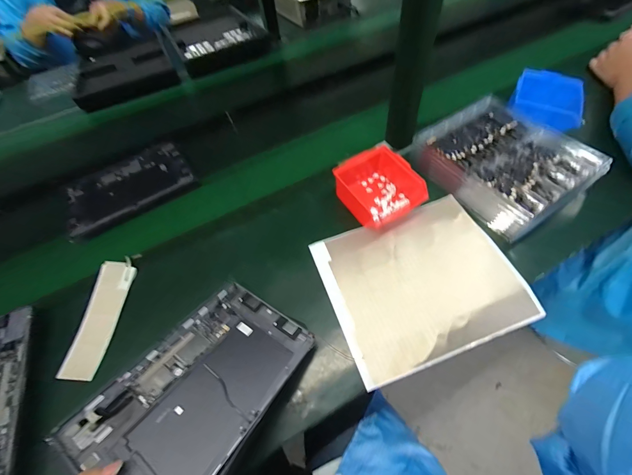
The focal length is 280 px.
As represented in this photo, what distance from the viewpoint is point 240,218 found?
0.538 m

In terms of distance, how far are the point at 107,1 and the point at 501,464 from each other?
1702 millimetres

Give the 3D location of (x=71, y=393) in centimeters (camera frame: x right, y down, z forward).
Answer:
(-35.3, 22.5, 40.3)

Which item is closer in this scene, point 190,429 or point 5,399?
point 190,429

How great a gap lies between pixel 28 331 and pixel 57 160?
1.965ft

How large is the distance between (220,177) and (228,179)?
0.017 m

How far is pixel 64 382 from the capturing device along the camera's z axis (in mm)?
406

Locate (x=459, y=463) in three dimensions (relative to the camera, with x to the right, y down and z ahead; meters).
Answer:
(0.201, 0.316, 0.391)

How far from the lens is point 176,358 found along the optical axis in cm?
35.8

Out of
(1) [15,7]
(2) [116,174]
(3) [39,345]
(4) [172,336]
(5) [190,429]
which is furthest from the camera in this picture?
(1) [15,7]

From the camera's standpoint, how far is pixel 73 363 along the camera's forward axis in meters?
0.419

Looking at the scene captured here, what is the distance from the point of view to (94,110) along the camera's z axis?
84.9 centimetres

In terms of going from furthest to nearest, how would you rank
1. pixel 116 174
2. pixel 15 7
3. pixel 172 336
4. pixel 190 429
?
pixel 15 7 → pixel 116 174 → pixel 172 336 → pixel 190 429

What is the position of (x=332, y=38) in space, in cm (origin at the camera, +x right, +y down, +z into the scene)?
(6.2, -76.1, 106.9)

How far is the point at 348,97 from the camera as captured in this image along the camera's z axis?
43.16 inches

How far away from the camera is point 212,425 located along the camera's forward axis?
31.1 cm

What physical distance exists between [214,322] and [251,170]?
1.251 ft

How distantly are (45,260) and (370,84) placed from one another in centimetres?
111.2

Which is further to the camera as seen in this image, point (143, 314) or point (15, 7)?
point (15, 7)

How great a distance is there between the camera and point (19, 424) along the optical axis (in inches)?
14.40

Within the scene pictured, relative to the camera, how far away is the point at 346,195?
1.755 ft

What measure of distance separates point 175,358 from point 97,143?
77.1 cm

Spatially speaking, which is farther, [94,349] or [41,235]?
[41,235]
